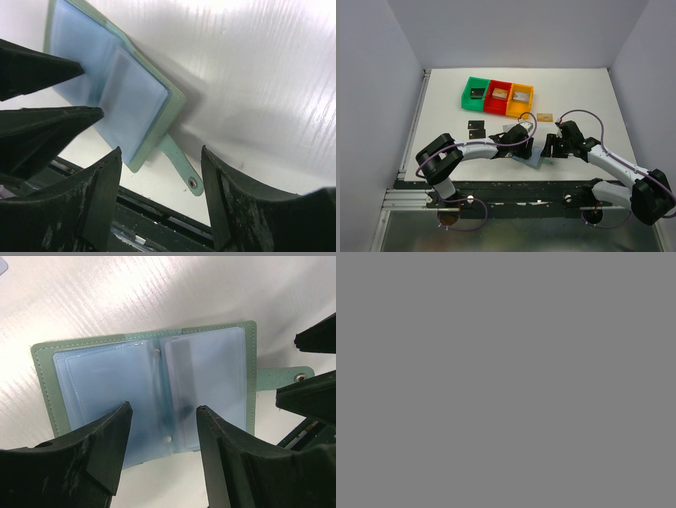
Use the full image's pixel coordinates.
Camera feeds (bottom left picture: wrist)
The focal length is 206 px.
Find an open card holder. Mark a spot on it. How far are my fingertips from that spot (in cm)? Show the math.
Where the fingertips would meet: pixel (160, 410), depth ≈ 14.9 cm
Open card holder: pixel (210, 371), depth ≈ 16.3 cm
Ahead = object depth - fingertip depth = 16.3 - 14.9 = 1.4 cm
Right of the fingertips ≈ 3.9 cm
Down from the fingertips ≈ -2.9 cm
Total distance = sqrt(ahead^2 + right^2 + down^2) = sqrt(1.4^2 + 3.9^2 + (-2.9)^2) = 5.1 cm
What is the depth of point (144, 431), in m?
0.159
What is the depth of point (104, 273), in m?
0.135
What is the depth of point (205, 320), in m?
0.165
